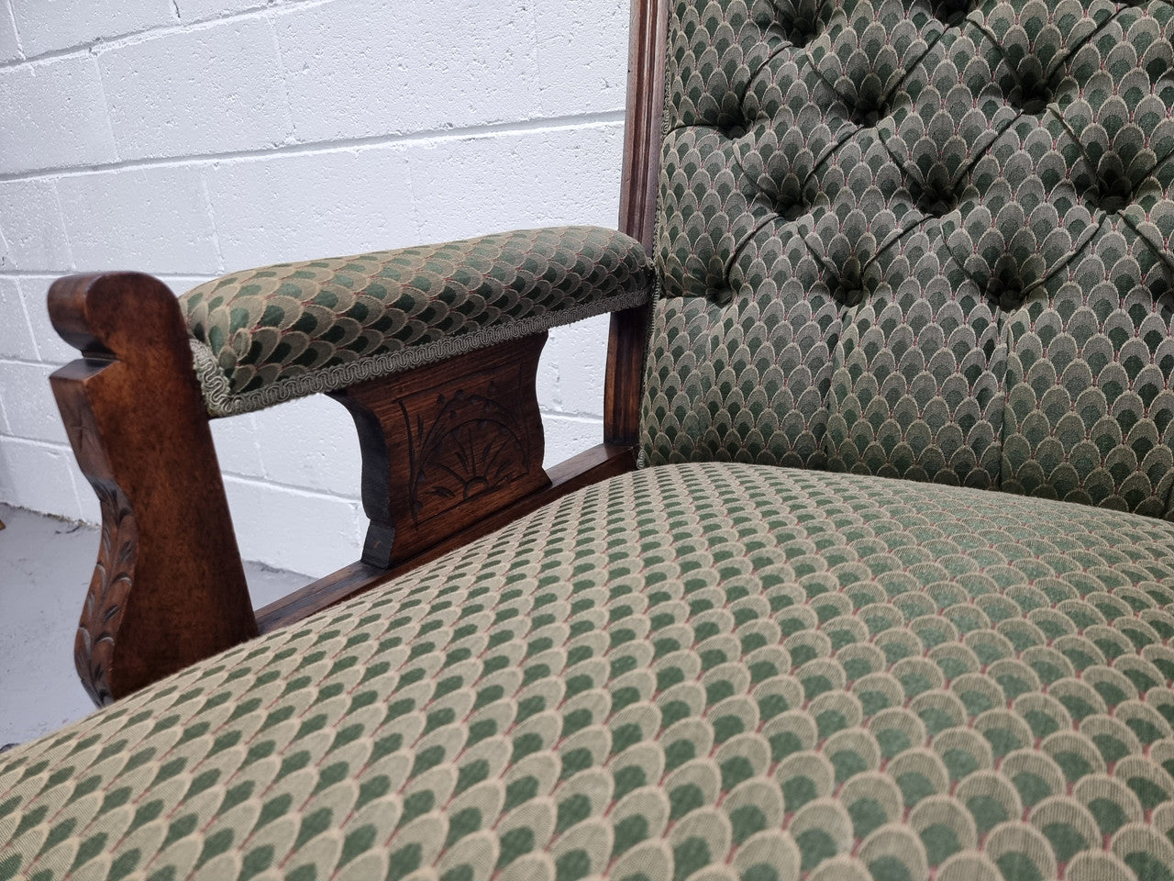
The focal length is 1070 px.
Of the spot at <205, 490> and the spot at <1096, 94>, which is a longer way from the camera?
The spot at <1096, 94>
Can you see whether the spot at <736, 686> or the decorative braid trim at pixel <385, 361> is farther from the camera?
The decorative braid trim at pixel <385, 361>
Along the viewing direction, how far away is the spot at <889, 141>?
88.7 centimetres
What is the distance between the spot at <1096, 94> and the decorative braid trim at pixel <385, 361>, measured point to point?
56.4 centimetres
